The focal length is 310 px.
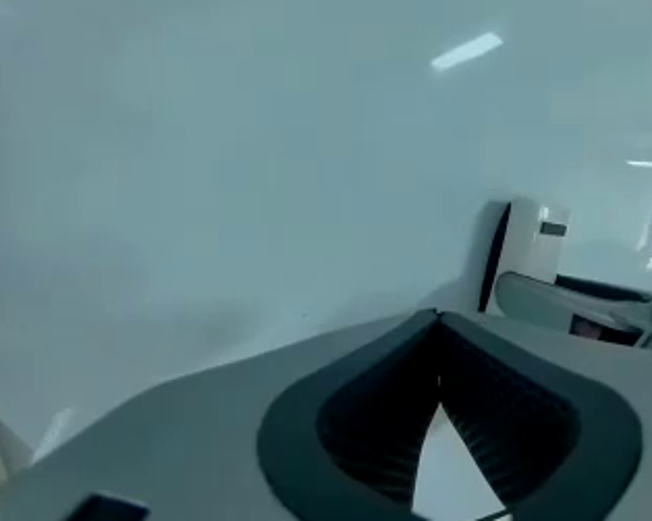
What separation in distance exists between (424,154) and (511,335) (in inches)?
7.01

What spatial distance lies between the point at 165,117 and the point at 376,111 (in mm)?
146

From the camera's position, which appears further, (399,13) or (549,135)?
(549,135)

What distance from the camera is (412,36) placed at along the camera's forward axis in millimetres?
192

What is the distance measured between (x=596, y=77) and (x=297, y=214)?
0.344m

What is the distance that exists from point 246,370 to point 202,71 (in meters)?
0.189

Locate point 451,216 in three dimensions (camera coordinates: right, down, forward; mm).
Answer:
(103, -33, 251)

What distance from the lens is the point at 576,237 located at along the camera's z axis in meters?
0.284

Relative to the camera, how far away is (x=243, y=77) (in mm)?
195

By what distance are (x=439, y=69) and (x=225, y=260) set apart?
21.5 centimetres

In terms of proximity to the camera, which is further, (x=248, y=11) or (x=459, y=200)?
(x=459, y=200)

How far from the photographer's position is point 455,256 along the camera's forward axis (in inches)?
10.44

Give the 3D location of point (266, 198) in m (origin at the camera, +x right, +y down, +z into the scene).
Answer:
(-0.042, -0.041, 0.226)

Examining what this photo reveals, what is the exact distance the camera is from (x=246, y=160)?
8.47 inches

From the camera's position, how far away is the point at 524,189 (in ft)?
0.828

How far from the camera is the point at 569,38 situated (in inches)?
7.75

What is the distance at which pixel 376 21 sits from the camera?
186mm

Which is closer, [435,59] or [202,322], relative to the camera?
[435,59]

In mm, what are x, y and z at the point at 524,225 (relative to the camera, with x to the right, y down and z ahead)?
(147, -19, 209)

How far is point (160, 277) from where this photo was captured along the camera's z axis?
0.238 meters
